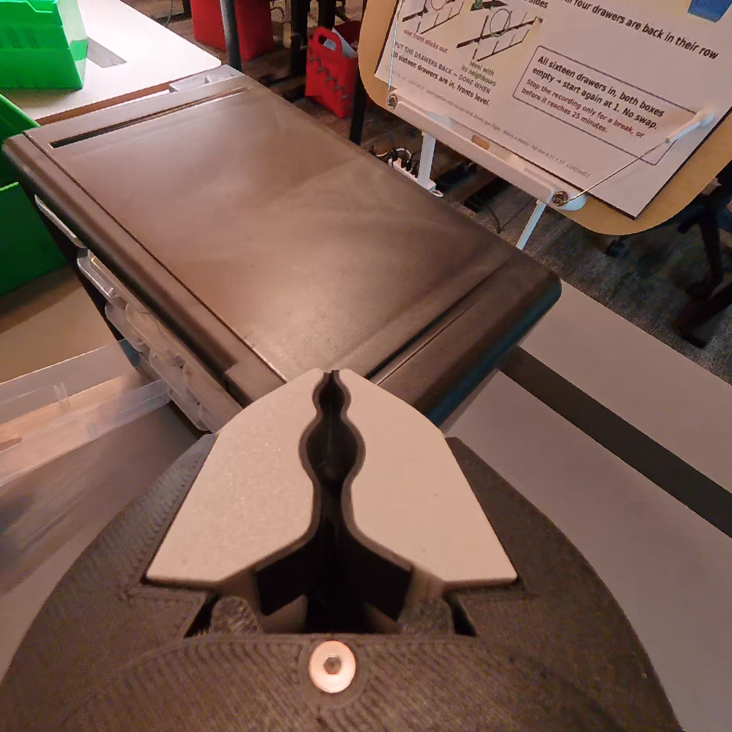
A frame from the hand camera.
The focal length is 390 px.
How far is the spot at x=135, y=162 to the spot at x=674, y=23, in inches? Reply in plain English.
The 3D distance between the spot at x=135, y=162 and the spot at x=674, y=23 comes to 13.9 inches.

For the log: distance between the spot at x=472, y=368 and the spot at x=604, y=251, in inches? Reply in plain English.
A straight line from the spot at x=472, y=368 to the spot at x=604, y=251 would be 79.3 inches long.

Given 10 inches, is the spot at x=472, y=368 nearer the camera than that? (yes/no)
Yes

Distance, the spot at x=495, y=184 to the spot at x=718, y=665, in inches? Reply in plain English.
Measured point to point, the spot at x=495, y=184 and the spot at x=718, y=665 are 81.3 inches apart.

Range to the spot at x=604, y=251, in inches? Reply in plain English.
The range from the camera to the spot at x=604, y=251 is 73.2 inches.

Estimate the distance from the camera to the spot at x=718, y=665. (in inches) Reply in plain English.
The camera is separated from the spot at x=718, y=665 by 12.3 inches.

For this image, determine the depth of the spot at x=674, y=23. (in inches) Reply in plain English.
The spot at x=674, y=23 appears at a camera distance of 11.7 inches.

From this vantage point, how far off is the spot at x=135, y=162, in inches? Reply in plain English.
The photo places the spot at x=135, y=162 at a depth of 7.9 inches.

